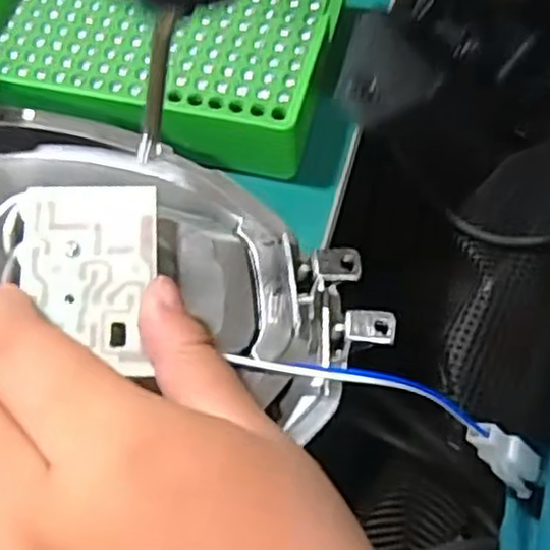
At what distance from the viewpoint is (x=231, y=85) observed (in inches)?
10.87

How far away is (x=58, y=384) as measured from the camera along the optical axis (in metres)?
0.157

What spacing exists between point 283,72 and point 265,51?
0.013 meters

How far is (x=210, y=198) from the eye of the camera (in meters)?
0.244

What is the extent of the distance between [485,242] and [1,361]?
25.6 centimetres

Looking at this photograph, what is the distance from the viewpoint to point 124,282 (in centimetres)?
20.8

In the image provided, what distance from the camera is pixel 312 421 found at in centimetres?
22.3

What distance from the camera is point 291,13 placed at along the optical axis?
29.3 centimetres

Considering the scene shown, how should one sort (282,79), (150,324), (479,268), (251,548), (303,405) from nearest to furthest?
(251,548) < (150,324) < (303,405) < (282,79) < (479,268)

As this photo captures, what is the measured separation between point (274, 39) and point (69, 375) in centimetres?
17.6

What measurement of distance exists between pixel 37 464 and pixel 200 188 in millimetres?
120

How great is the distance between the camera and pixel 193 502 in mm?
146

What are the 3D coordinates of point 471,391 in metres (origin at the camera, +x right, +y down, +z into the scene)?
(0.084, 0.051, 0.333)

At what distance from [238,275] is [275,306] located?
1.5 centimetres

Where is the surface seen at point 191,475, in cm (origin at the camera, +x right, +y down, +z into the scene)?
(-1.7, 4.1, 14.9)

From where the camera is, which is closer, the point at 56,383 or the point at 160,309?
the point at 56,383

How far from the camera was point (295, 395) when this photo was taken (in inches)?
8.92

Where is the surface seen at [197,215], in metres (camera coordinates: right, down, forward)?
(-0.026, -0.020, 0.243)

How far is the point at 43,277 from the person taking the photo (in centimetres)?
20.6

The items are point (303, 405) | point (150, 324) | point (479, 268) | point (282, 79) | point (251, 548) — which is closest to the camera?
point (251, 548)

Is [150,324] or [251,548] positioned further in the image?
[150,324]

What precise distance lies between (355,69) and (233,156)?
0.211 ft

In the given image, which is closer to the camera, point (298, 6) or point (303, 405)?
point (303, 405)
